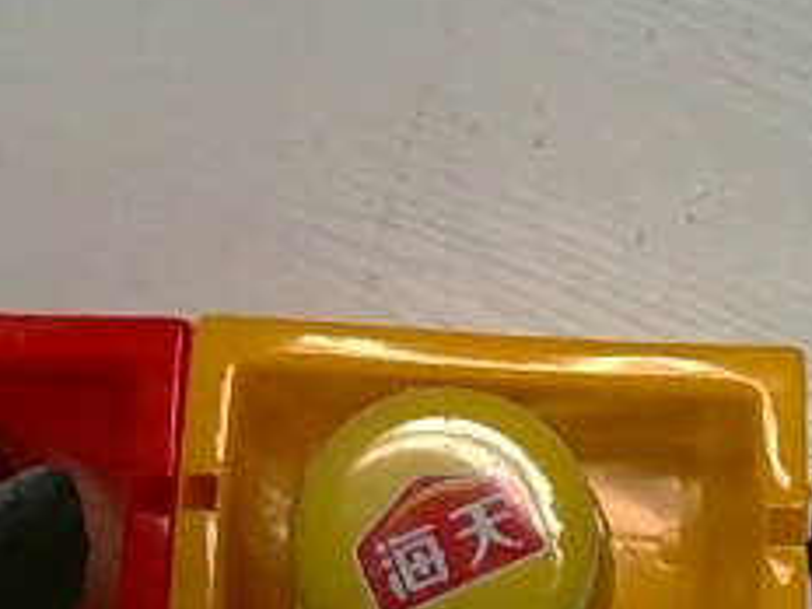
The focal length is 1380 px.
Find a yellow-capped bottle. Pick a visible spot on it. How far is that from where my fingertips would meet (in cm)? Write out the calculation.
Where the fingertips would meet: pixel (443, 510), depth ≈ 14.9 cm
Yellow-capped bottle: pixel (449, 537), depth ≈ 20.2 cm
Ahead = object depth - fingertip depth = 20.2 - 14.9 = 5.3 cm
Right of the fingertips ≈ -0.1 cm
Down from the fingertips ≈ 1.0 cm
Total distance = sqrt(ahead^2 + right^2 + down^2) = sqrt(5.3^2 + (-0.1)^2 + 1.0^2) = 5.4 cm
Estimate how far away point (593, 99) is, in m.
0.355
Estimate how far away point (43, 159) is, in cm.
35.7
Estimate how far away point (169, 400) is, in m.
0.263
